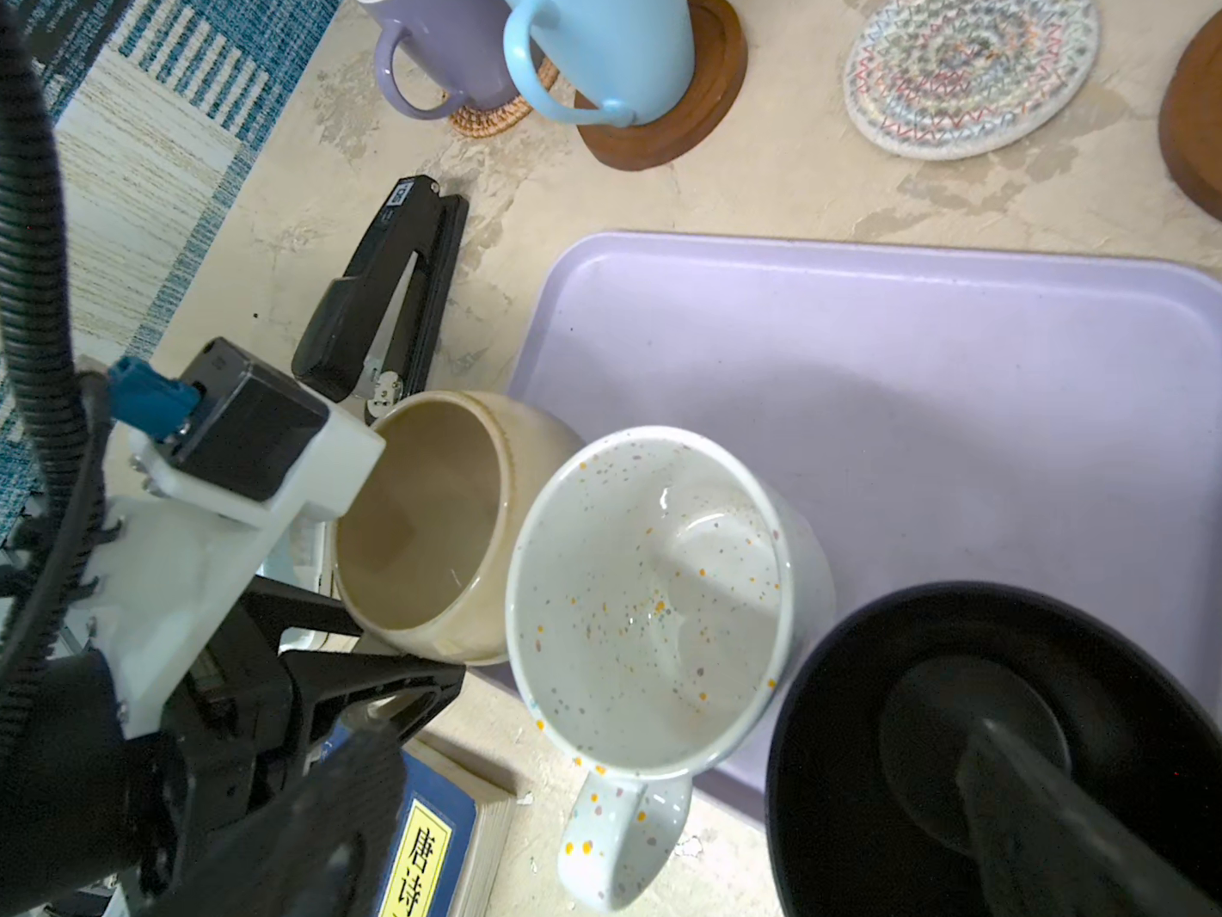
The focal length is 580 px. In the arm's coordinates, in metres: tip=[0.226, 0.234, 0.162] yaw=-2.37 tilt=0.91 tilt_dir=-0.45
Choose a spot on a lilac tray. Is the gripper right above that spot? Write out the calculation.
Lilac tray: at (941, 386)
Going straight down, the gripper lands at: (755, 736)
Gap right in the image ≈ 0.055 m
Gap up in the image ≈ 0.112 m
Image right, in the arm's axes = (cos(yaw), sin(yaw)) = (cos(-2.37), sin(-2.37)) = (-0.717, -0.697)
Image up, in the arm's axes = (-sin(yaw), cos(yaw)) = (0.697, -0.717)
Move = gap right · image right + gap up · image up = 0.055 · (-0.717, -0.697) + 0.112 · (0.697, -0.717) = (0.039, -0.119) m
Goal = tip + move = (0.226, 0.234) + (0.039, -0.119) = (0.265, 0.115) m
Distance to move = √(0.039² + (-0.119)²) = 0.125 m
Lined up (within 0.02 m)? 0.125 ≥ 0.02, so no
